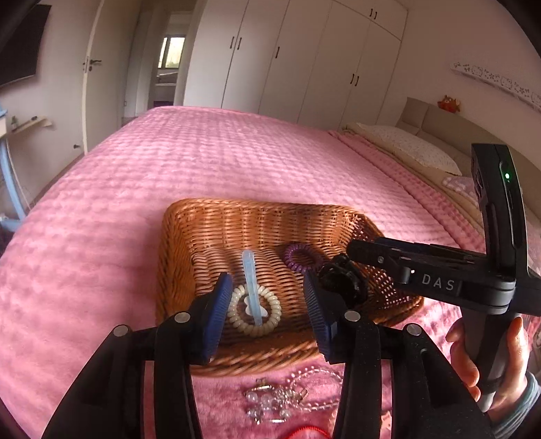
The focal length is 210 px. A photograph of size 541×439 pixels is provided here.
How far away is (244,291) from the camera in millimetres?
201

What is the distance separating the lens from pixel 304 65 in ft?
5.295

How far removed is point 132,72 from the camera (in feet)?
7.608

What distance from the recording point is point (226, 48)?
137.7cm

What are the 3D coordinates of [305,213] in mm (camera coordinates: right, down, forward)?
(49, -8, 295)

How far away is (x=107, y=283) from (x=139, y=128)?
25.89 inches

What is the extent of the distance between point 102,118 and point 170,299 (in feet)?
8.359

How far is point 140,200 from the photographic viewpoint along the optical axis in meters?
0.300

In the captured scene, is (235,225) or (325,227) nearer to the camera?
(235,225)

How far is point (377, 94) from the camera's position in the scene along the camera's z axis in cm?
189.2

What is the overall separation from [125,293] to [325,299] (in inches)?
7.91

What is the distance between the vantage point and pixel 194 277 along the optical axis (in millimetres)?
214

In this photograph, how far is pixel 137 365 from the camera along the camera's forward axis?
5.2cm

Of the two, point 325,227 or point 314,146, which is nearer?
point 325,227

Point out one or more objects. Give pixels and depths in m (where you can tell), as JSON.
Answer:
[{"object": "purple spiral hair tie", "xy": [296, 260]}, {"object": "brown wicker basket", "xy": [234, 216], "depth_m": 0.261}, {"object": "pearl strand", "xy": [282, 396]}, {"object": "black hair accessory", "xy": [341, 282], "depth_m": 0.213}, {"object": "pale blue hair clip", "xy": [252, 286], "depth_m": 0.201}, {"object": "cream spiral hair tie", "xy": [269, 324]}]

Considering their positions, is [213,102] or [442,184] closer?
[442,184]

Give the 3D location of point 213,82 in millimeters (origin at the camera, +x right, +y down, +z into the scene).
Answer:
(-501, -1219, 1557)

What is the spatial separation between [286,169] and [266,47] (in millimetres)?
1678
